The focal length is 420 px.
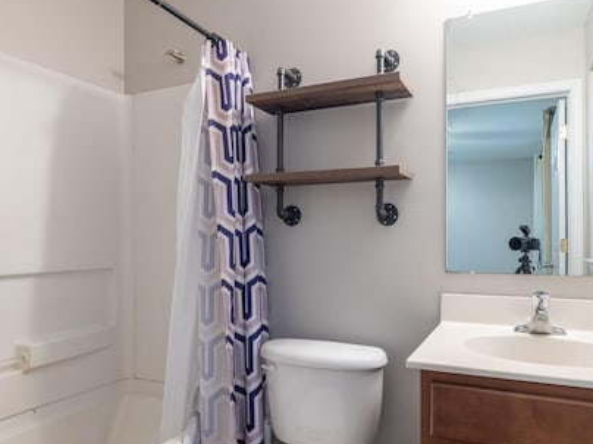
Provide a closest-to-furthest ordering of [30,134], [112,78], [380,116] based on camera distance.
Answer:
[380,116]
[30,134]
[112,78]

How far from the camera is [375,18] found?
169 cm

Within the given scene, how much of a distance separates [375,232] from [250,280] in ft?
1.76

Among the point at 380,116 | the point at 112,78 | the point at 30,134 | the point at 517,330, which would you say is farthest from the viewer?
the point at 112,78

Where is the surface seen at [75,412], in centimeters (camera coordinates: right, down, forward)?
(-99, 87, 195)

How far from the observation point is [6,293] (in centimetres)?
178

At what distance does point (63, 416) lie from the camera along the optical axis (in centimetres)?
190

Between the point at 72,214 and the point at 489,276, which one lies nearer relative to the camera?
the point at 489,276

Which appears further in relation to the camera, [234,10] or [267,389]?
[234,10]

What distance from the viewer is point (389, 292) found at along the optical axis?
63.1 inches

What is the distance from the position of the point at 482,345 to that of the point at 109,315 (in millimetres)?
1785

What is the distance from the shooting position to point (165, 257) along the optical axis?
2.20m

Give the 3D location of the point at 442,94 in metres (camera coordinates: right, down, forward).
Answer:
(0.54, -0.47, 1.56)

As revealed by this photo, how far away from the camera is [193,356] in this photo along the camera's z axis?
5.49 ft

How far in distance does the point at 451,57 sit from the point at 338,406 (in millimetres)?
1308

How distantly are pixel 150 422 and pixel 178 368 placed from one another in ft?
2.06

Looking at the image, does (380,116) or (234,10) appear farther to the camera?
(234,10)

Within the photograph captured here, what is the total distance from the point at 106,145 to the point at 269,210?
96 centimetres

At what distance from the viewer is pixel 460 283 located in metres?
1.49

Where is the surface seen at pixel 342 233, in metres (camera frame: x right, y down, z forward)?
(0.19, 0.05, 1.71)

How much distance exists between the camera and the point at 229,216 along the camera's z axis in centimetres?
167

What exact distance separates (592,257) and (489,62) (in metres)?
0.76

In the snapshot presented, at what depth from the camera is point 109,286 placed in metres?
2.21
